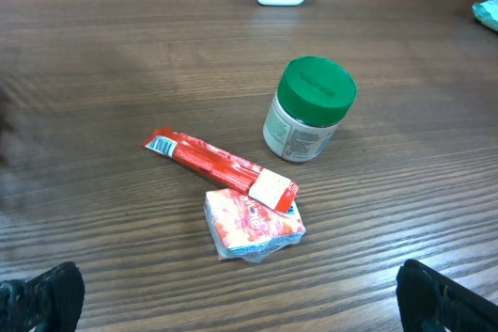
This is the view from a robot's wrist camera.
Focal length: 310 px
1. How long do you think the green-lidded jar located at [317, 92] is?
10.1 cm
